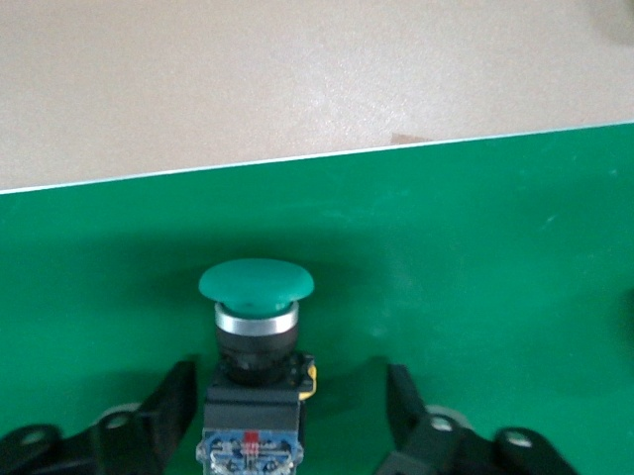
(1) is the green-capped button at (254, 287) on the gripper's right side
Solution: Nope.
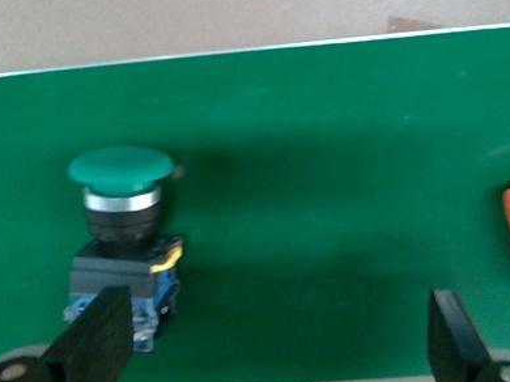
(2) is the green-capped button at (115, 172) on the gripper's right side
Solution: Nope.
